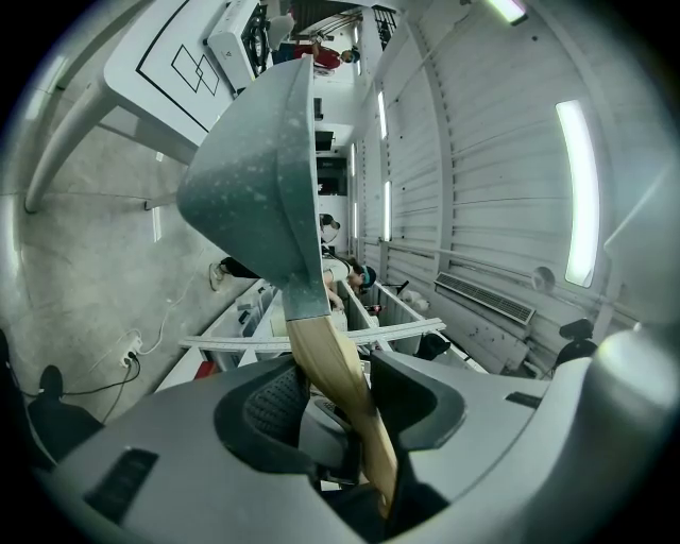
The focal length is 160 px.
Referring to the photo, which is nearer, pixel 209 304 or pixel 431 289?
pixel 209 304

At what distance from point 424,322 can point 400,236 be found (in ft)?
8.644

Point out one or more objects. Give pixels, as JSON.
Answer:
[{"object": "handle", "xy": [335, 373]}, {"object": "pan", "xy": [250, 182]}]

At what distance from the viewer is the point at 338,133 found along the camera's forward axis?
4.220 metres

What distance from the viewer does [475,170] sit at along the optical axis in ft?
4.476

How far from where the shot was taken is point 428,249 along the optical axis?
90.63 inches

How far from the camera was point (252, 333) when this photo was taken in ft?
3.867

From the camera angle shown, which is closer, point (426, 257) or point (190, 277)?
point (190, 277)

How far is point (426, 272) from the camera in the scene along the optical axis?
255.3 centimetres

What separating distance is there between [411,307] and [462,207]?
4.764ft

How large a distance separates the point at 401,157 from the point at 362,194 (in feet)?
7.668

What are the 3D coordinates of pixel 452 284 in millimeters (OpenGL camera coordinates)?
(1356, -140, -1694)

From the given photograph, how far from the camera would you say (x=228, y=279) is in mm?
1651

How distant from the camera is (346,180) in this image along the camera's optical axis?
5.419 m

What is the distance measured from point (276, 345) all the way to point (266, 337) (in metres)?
0.116

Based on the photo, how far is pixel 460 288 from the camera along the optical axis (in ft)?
5.131

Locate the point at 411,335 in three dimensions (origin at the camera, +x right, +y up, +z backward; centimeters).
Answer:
(51.9, -44.8, -104.8)

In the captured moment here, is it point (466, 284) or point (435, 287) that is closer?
point (466, 284)
